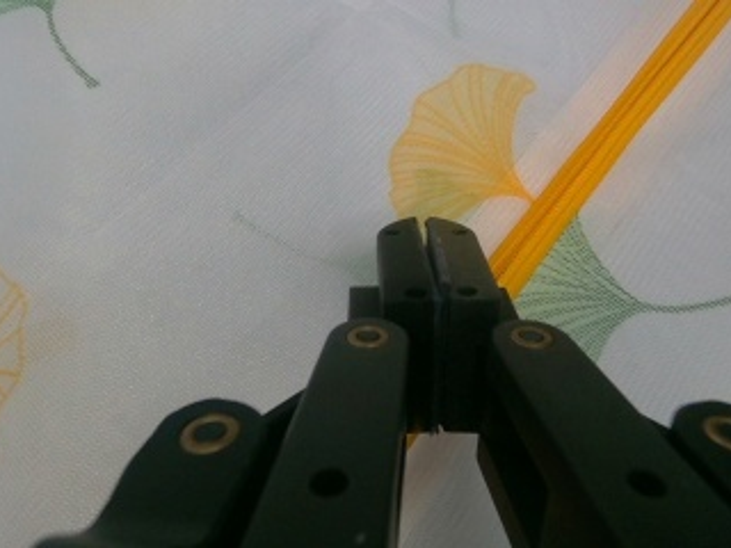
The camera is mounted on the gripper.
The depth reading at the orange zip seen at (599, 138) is 12.0 cm.
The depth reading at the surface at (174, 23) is 13.1 cm.
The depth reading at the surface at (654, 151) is 11.9 cm.
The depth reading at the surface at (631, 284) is 11.0 cm.
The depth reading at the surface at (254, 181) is 11.9 cm.
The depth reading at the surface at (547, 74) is 12.5 cm.
